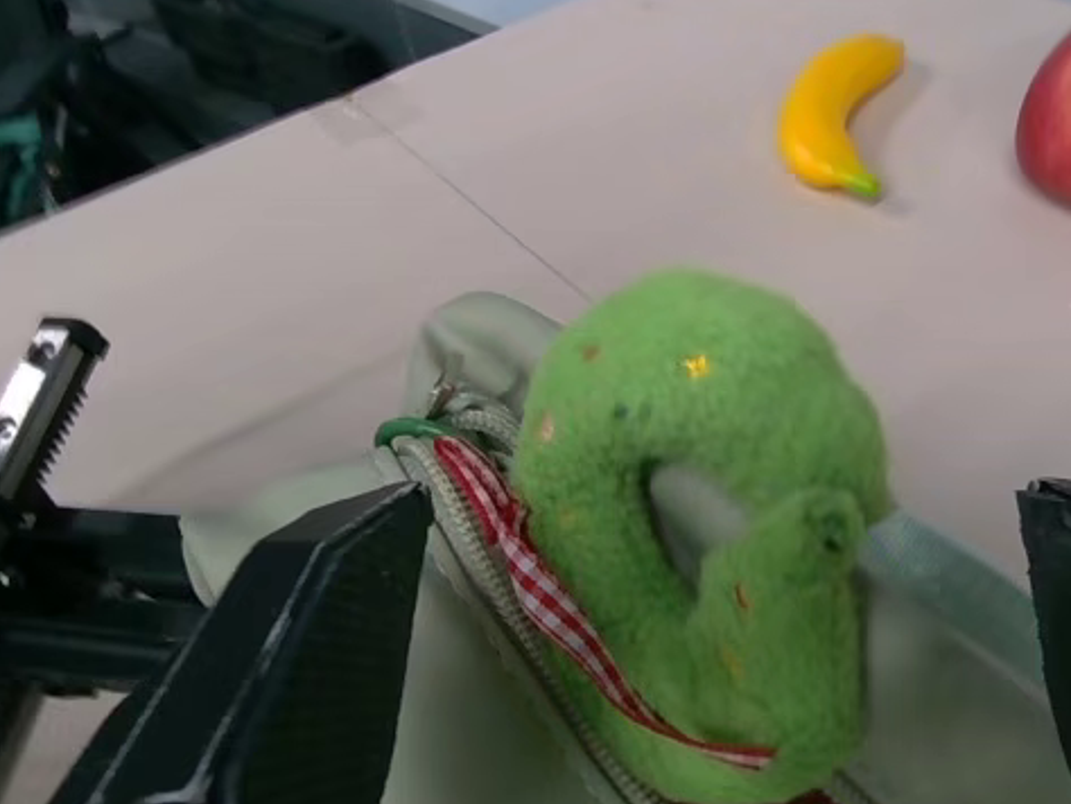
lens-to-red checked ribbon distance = 129 millimetres
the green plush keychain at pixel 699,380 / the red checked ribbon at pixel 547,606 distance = 40 millimetres
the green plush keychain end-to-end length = 73 millimetres
